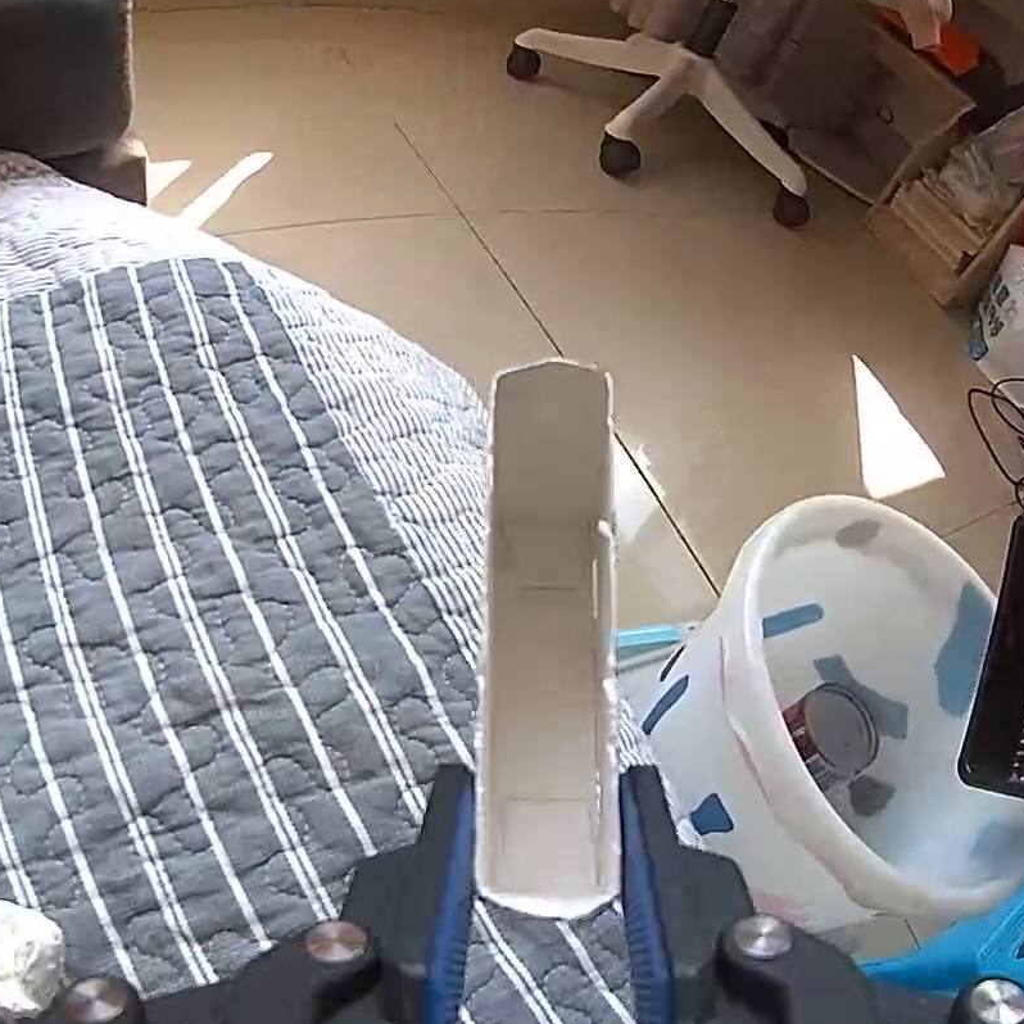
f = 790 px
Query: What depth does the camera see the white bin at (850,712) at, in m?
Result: 0.40 meters
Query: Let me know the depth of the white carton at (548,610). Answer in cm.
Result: 12 centimeters
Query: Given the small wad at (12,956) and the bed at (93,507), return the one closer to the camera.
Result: The small wad
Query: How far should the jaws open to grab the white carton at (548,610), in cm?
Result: 2 centimeters
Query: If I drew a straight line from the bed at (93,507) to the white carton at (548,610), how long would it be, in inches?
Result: 8 inches
